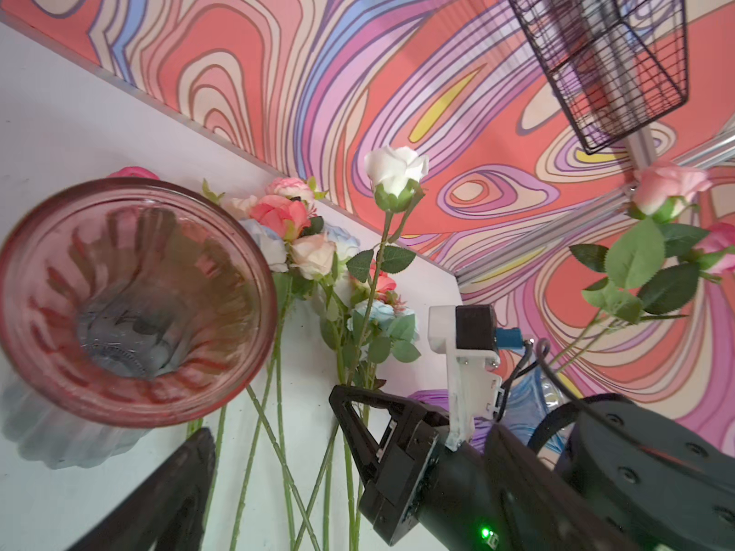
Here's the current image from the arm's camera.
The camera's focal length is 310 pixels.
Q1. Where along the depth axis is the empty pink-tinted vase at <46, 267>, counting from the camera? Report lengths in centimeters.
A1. Around 10 centimeters

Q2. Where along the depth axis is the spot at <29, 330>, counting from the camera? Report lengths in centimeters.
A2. Around 9 centimeters

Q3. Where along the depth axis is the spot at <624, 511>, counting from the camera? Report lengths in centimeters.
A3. Around 12 centimeters

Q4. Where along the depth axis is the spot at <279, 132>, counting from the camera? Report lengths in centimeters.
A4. Around 50 centimeters

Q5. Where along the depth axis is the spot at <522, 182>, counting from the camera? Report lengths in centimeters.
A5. Around 68 centimeters

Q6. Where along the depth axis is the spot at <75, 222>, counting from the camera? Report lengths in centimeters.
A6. Around 11 centimeters

